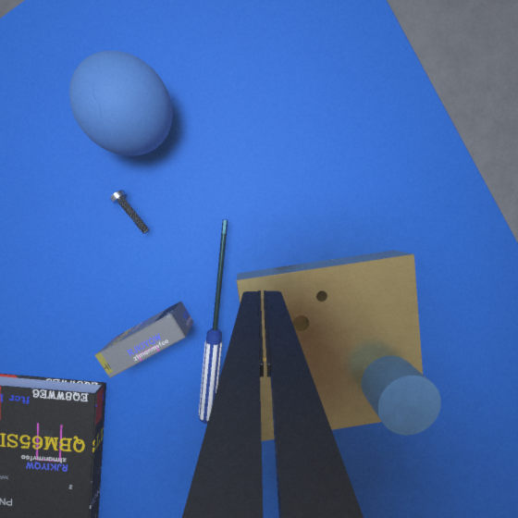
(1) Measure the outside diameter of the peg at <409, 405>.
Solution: 1.6 in
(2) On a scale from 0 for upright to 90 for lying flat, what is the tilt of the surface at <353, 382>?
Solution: 90 deg
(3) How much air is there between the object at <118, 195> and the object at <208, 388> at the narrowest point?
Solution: 2.0 in
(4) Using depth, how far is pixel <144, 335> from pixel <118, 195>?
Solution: 3.8 in
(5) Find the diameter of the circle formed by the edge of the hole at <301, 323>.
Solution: 0.4 in
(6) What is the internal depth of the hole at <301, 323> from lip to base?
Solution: 0.4 in
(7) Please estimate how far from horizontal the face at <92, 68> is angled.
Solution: 23 deg
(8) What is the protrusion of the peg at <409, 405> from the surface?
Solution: 1.1 in
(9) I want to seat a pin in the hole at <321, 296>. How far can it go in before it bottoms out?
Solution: 0.6 in
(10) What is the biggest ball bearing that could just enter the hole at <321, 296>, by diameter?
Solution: 0.3 in
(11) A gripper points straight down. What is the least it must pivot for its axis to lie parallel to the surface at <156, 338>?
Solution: 90 deg
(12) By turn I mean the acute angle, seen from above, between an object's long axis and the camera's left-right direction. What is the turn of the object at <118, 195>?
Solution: 54 deg
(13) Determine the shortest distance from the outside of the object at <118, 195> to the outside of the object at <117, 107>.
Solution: 1.0 in
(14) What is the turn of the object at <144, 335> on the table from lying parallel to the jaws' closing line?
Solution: 28 deg
